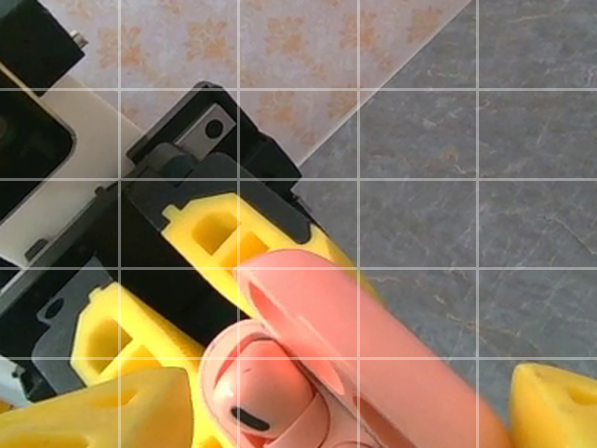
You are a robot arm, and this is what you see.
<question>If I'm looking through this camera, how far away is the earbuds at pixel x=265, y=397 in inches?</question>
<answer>4.3 inches</answer>
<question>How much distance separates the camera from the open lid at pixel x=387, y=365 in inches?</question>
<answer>3.7 inches</answer>
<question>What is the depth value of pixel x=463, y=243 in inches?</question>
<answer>19.5 inches</answer>
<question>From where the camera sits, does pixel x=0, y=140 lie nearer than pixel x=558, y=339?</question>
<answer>yes</answer>
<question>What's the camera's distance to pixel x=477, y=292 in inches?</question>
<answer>18.2 inches</answer>
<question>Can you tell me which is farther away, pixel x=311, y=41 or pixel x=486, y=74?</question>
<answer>pixel x=311, y=41</answer>
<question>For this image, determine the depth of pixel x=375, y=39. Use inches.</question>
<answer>29.9 inches</answer>
